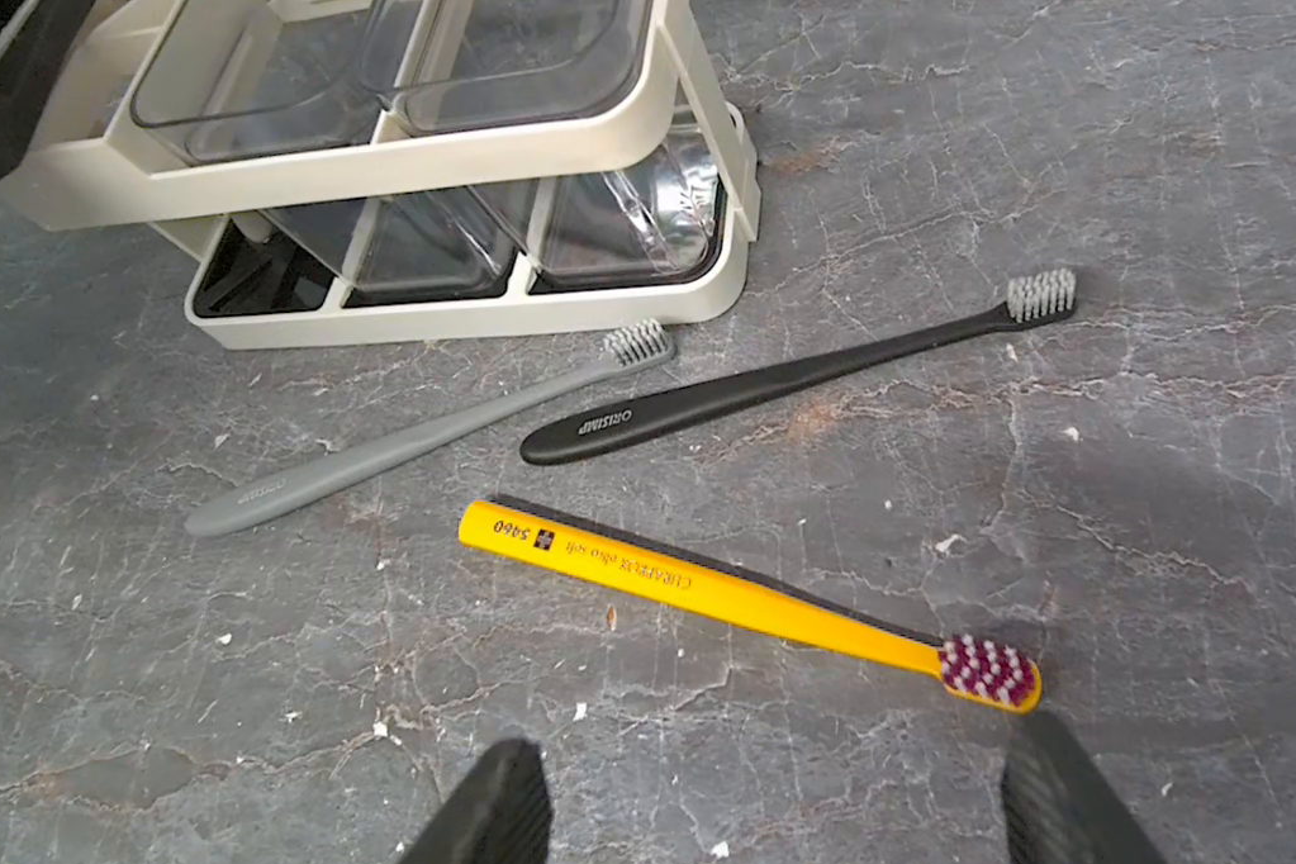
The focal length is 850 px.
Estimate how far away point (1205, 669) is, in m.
0.212
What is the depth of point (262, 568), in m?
0.295
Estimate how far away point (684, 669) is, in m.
0.244
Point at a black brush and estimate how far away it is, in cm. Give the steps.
Location: (615, 426)
Opposite edges: (519, 451), (1076, 288)
Apparent span = √((1076 - 519)² + (451 - 288)²) = 580 px
True span ≈ 18.5 cm
Depth = focal length · true span / apparent span = 850 · 18.5 / 580 = 27.1 cm
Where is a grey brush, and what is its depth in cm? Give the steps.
Location: (640, 347)
Opposite edges: (186, 528), (667, 335)
Apparent span = √((667 - 186)² + (528 - 335)²) = 518 px
True span ≈ 18.2 cm
Depth = focal length · true span / apparent span = 850 · 18.2 / 518 = 29.9 cm
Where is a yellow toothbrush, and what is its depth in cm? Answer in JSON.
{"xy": [977, 669], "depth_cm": 21.0}
